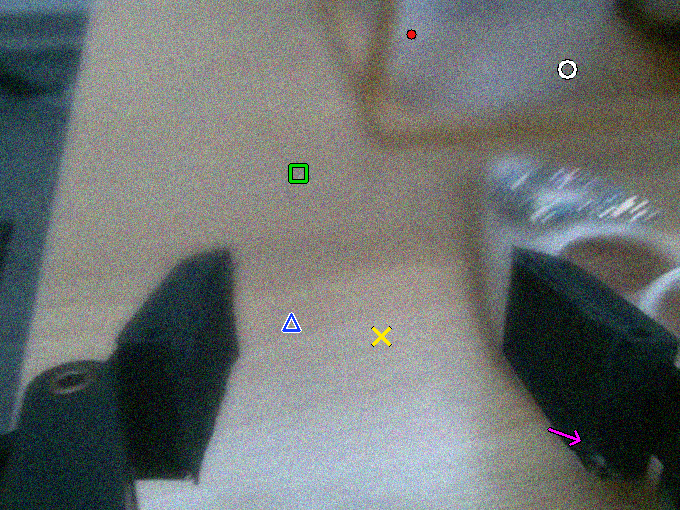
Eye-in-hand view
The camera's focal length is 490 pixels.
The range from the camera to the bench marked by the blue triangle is 19.1 cm.
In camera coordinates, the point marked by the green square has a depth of 24.6 cm.
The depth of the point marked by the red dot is 33.9 cm.
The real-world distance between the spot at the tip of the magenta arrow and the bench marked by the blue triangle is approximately 12.6 cm.
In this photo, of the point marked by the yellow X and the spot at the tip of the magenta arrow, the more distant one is the point marked by the yellow X.
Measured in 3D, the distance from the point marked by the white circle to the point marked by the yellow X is 25.1 cm.
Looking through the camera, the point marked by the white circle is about 33.4 cm away.
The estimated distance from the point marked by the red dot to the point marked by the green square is 16.0 cm.
